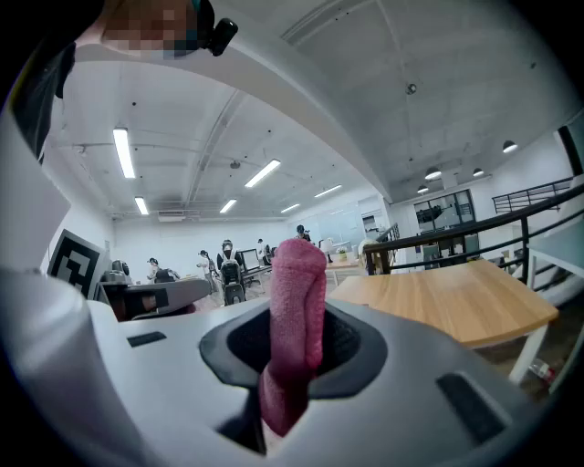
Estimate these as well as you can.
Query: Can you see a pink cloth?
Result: yes
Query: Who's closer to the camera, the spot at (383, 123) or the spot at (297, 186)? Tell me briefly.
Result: The closer one is the spot at (383, 123).
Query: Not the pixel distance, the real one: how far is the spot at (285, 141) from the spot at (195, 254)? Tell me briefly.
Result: roughly 481 centimeters
